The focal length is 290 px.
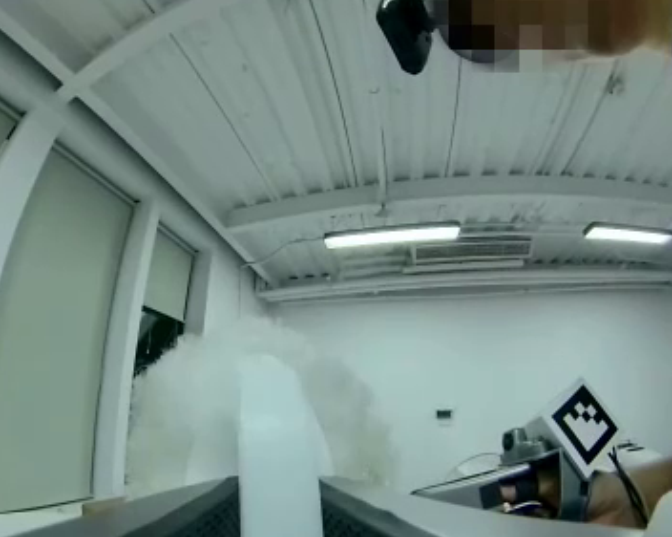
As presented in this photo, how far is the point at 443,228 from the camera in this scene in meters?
2.438

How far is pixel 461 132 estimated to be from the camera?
6.502 feet

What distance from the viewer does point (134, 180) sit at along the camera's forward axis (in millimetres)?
1676

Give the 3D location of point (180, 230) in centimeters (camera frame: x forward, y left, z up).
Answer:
(225.2, 129.0, 37.5)

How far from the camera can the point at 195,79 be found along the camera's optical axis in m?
1.475

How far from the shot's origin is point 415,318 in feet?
11.350

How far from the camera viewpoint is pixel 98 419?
1.176 m

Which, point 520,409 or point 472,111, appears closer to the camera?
point 472,111

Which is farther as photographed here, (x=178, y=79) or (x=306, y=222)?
(x=306, y=222)

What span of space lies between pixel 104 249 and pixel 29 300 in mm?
631

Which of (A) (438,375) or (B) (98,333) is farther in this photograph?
(A) (438,375)

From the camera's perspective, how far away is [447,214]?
2.797 meters

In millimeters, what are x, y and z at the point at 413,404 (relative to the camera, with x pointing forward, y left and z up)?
(3047, -926, -1472)

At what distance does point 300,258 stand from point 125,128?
2.358 meters

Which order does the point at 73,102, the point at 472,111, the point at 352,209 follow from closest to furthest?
the point at 73,102
the point at 472,111
the point at 352,209

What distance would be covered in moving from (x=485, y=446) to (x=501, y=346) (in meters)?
1.119

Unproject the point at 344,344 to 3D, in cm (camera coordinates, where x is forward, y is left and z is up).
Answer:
(343.0, -12.3, -90.8)

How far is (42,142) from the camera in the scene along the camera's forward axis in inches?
39.76

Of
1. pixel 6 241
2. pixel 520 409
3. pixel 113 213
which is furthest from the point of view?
pixel 520 409

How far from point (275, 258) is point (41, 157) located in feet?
8.585

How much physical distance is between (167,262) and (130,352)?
0.967m

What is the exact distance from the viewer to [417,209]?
8.941 ft

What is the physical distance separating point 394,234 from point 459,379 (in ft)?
6.041
